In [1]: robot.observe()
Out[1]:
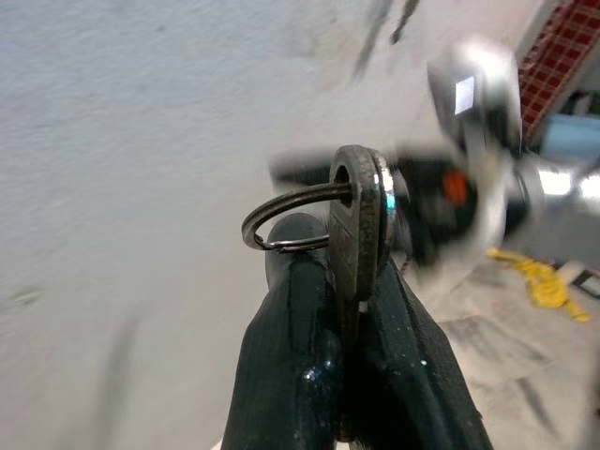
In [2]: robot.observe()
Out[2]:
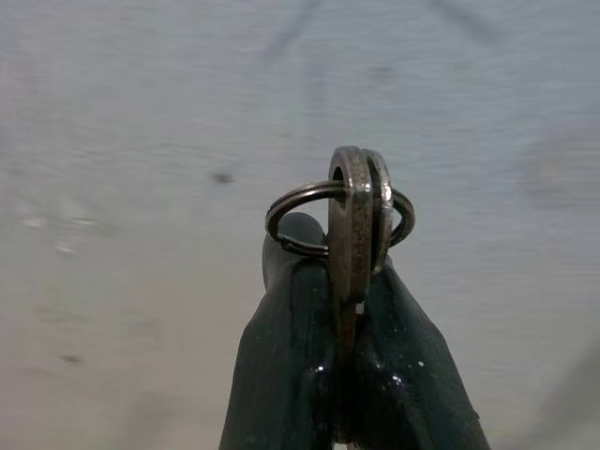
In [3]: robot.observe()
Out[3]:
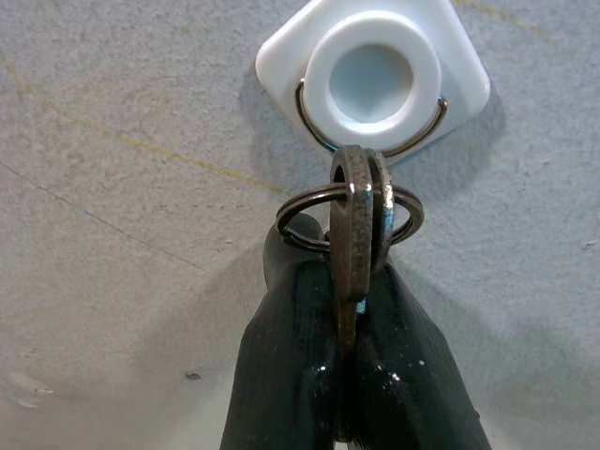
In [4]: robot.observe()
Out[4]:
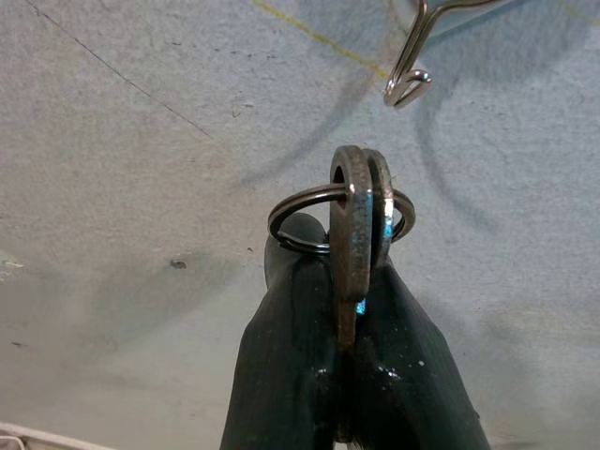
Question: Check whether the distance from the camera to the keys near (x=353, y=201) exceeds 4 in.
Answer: no

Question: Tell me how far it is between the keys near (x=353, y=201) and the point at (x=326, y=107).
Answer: 3 in

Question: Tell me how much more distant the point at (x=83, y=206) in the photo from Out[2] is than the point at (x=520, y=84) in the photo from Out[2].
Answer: 3 in

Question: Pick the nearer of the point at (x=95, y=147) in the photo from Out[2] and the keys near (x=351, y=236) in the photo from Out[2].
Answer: the keys near (x=351, y=236) in the photo from Out[2]

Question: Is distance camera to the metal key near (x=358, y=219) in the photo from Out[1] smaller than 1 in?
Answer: no

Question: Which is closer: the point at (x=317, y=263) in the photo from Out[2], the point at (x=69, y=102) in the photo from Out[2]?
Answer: the point at (x=317, y=263) in the photo from Out[2]

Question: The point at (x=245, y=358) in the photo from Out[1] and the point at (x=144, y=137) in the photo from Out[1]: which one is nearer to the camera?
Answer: the point at (x=245, y=358) in the photo from Out[1]

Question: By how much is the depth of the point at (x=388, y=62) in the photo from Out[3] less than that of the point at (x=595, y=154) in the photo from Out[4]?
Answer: 1 in

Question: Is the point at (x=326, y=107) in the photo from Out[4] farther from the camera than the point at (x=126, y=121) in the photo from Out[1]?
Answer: no

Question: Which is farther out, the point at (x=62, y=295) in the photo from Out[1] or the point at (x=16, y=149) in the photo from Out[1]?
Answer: the point at (x=62, y=295) in the photo from Out[1]

